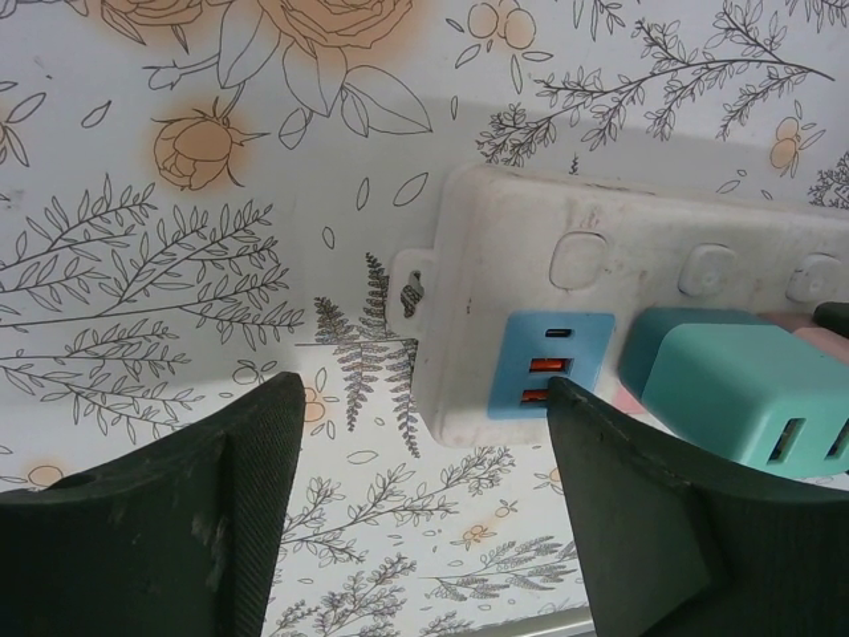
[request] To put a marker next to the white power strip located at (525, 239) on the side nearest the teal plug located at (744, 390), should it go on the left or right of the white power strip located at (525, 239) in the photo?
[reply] right
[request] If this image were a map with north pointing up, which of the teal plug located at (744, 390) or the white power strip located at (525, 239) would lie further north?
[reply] the white power strip
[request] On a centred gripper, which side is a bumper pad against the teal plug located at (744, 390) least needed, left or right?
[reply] left
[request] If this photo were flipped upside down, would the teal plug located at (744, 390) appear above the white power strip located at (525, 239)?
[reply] yes
